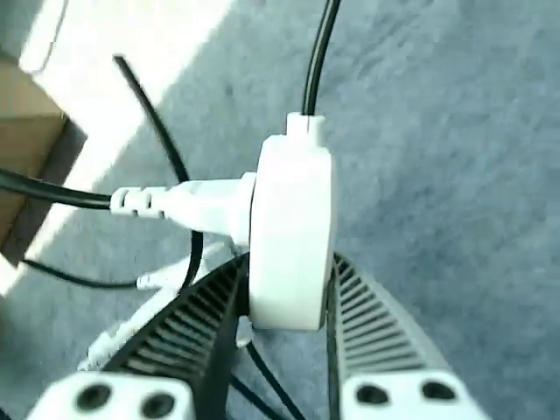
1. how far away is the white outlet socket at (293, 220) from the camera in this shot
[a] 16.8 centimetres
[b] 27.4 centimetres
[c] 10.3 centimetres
c
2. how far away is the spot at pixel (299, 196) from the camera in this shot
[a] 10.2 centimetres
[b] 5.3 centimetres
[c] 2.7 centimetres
a
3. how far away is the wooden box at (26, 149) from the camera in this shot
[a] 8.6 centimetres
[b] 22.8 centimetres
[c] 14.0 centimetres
b
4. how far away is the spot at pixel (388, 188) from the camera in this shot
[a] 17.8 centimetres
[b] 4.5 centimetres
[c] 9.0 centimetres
a
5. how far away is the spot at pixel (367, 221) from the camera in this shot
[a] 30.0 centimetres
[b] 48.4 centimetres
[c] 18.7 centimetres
c
